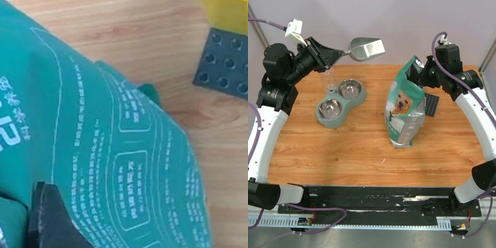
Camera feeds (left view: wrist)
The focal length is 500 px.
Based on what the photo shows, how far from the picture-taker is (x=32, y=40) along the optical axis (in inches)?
5.94

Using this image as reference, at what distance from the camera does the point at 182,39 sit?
0.440 m

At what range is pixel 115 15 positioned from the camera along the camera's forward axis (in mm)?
455

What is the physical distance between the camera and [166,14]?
1.457ft

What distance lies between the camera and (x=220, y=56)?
16.58 inches

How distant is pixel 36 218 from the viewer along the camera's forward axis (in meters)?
0.109

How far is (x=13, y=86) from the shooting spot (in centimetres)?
13.0

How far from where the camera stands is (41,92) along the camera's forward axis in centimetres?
14.4

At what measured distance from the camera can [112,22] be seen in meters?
0.456
